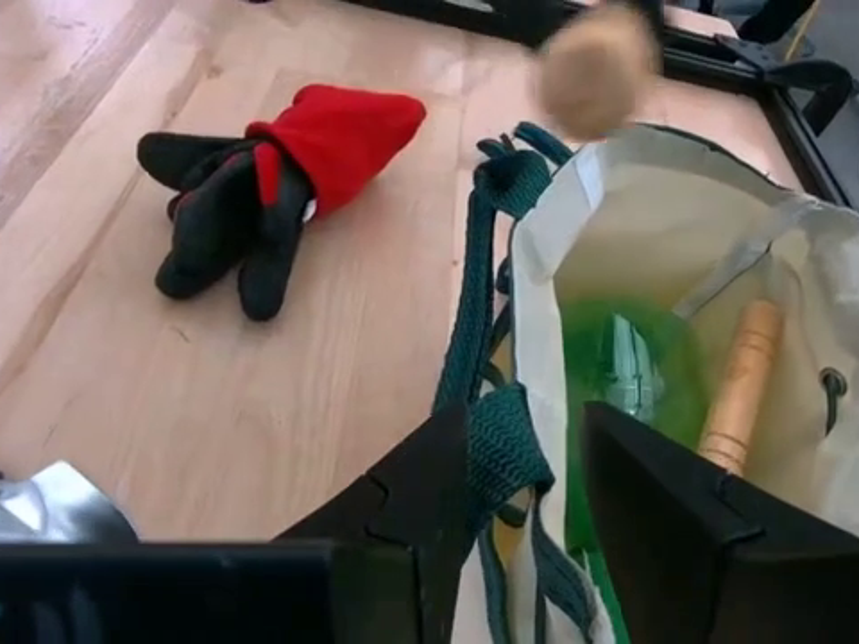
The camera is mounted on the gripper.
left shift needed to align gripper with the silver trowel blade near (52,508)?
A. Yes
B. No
A
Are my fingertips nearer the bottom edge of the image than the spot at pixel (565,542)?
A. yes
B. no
B
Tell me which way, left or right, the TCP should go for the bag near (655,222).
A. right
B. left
A
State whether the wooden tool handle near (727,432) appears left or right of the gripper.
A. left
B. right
B
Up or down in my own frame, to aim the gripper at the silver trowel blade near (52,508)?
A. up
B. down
B
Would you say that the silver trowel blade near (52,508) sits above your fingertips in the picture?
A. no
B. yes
A
